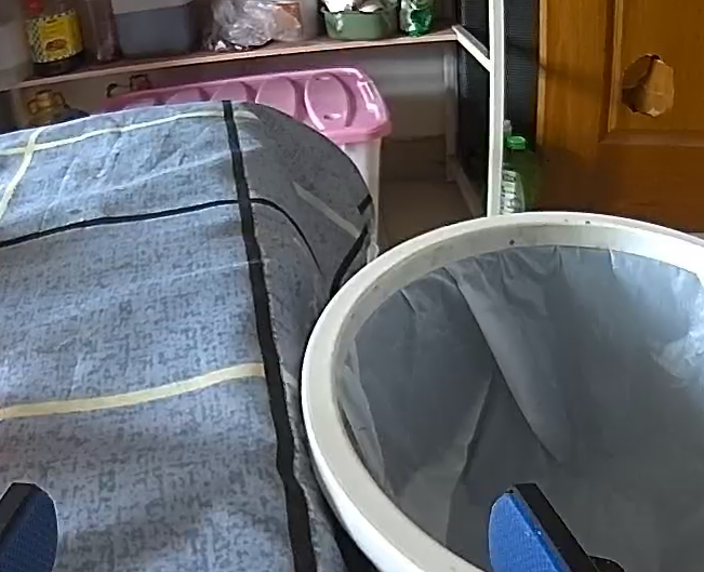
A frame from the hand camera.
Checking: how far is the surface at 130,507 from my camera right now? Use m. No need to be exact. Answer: I'd estimate 0.19 m.
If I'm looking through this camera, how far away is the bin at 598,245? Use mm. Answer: Its depth is about 335 mm.
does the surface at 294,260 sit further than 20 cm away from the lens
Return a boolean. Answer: True
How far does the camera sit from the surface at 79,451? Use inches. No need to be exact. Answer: 8 in or so.
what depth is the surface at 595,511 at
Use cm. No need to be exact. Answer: Somewhere near 34 cm.
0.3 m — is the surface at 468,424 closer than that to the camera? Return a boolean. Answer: False
